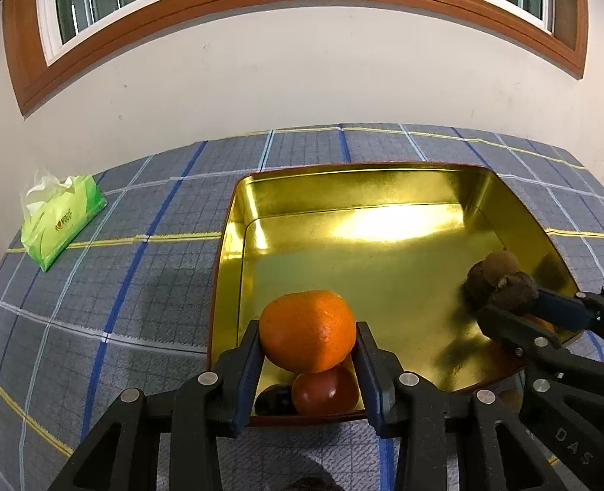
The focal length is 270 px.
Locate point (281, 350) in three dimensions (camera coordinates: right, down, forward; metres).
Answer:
(-0.008, 0.039, 0.095)

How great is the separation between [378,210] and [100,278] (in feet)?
0.932

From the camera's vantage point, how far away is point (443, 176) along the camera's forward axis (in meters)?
0.219

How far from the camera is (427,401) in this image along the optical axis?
0.201 feet

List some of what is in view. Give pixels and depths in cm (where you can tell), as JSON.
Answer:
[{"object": "gold-lined red tin", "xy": [349, 169], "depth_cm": 21.3}, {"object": "green tissue pack", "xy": [63, 221]}, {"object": "red fruit", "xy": [325, 390], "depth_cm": 9.8}]

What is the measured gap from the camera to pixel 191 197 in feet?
0.936

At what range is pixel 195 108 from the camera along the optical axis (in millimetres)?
466

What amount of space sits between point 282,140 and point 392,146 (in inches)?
6.08

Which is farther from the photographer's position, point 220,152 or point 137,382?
point 220,152

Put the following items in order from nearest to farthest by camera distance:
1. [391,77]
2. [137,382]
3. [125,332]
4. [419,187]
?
[137,382]
[125,332]
[419,187]
[391,77]

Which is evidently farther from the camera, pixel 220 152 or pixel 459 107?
pixel 459 107

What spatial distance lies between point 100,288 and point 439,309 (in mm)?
298

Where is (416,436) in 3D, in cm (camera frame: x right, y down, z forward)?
(2.8, 4.7, 4.9)

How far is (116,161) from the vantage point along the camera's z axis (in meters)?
0.518

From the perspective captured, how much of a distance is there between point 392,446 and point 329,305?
9.7 cm

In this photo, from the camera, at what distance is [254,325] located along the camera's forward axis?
10.8 centimetres

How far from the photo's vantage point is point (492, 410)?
0.171ft

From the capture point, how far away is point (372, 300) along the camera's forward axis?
0.179 metres
